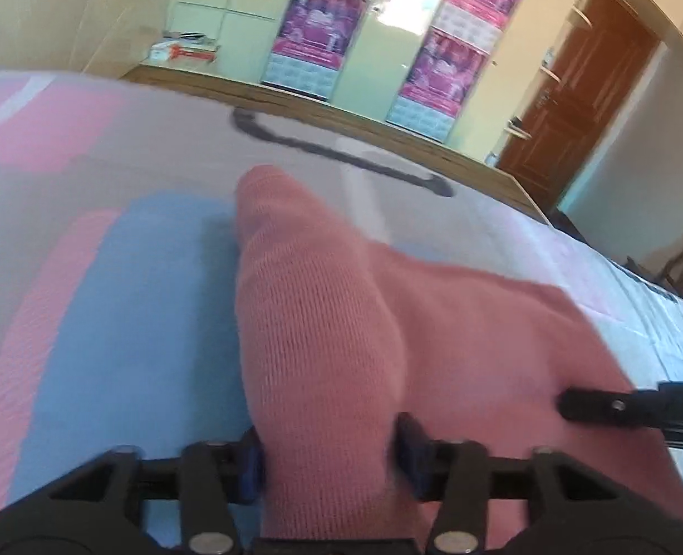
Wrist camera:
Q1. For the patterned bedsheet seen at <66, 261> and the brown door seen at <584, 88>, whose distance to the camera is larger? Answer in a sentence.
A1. Ranking the patterned bedsheet seen at <66, 261> and the brown door seen at <584, 88> by depth, the farther comes out as the brown door.

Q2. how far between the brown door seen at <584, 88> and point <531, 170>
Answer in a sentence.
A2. Measured point to point, the brown door seen at <584, 88> and point <531, 170> are 0.90 m apart.

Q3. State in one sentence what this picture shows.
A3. Dark gripper parts are around a pink knitted cloth above a patterned sheet in a room with posters and a brown door.

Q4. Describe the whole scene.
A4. A pink knitted cloth is bunched up between dark gripper parts over a bed-like surface covered with a grey, blue and pink patterned sheet. A dark, thin strap-like object lies on the sheet behind the cloth. In the background there is a wooden edge, a pale wall with two pink and purple posters, and a brown door.

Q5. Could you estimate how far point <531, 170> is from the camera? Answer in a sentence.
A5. The distance from the camera to point <531, 170> is 3.20 m.

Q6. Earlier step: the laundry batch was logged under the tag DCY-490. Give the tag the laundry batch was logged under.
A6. DCY-490

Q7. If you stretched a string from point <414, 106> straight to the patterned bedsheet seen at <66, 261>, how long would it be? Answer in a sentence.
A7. From point <414, 106> to the patterned bedsheet seen at <66, 261> it is 2.42 m.

